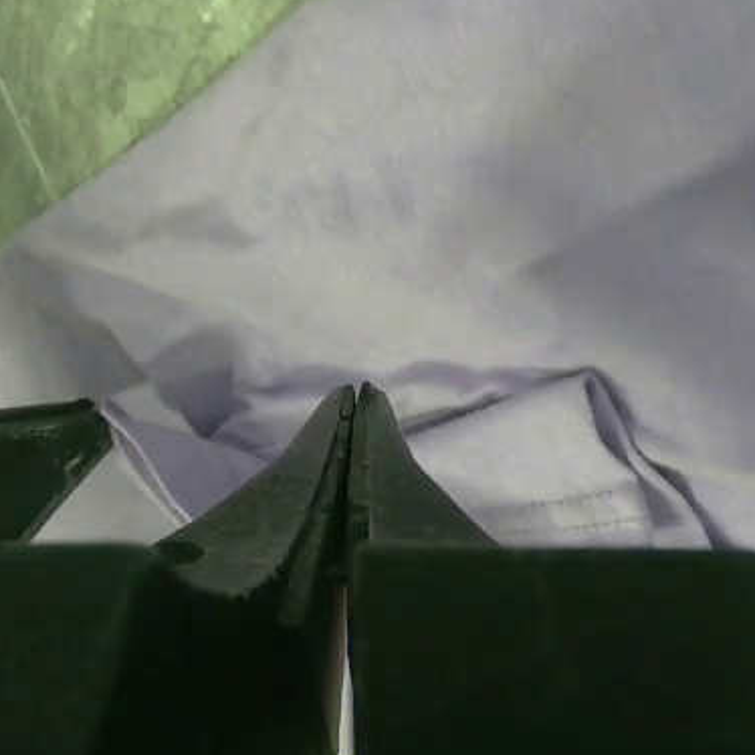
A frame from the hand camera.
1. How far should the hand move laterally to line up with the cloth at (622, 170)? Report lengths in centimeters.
5.2 right
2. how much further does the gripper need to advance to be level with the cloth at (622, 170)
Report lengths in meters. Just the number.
0.040
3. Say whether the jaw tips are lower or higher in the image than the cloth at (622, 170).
lower
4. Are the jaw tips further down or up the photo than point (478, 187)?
down
